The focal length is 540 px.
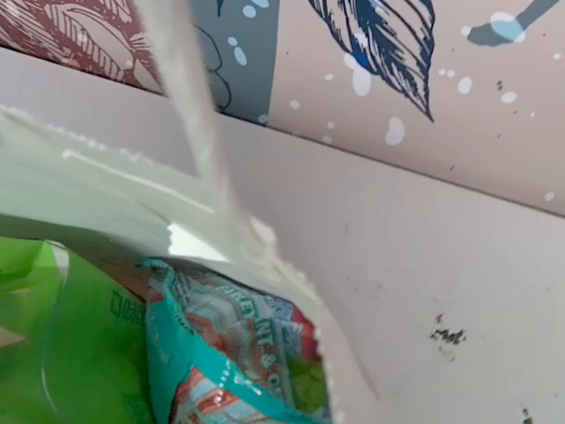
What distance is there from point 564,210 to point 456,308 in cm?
17.5

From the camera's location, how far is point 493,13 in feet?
1.209

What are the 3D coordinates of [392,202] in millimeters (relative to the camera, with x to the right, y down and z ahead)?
(98, -8, 459)

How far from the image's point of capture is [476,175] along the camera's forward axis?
48.6 centimetres

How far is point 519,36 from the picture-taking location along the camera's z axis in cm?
37.4

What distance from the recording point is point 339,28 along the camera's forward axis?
1.364ft

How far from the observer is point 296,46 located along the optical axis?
440mm

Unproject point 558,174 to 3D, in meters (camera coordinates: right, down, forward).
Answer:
(0.257, -0.033, 0.458)

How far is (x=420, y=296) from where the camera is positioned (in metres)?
0.414

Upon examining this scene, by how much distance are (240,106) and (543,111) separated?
265mm

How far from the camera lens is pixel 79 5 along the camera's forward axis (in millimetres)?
468

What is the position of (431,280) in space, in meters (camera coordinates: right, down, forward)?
(0.123, 0.052, 0.422)

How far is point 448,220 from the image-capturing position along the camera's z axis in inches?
17.89

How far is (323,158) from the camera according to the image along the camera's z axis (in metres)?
0.476
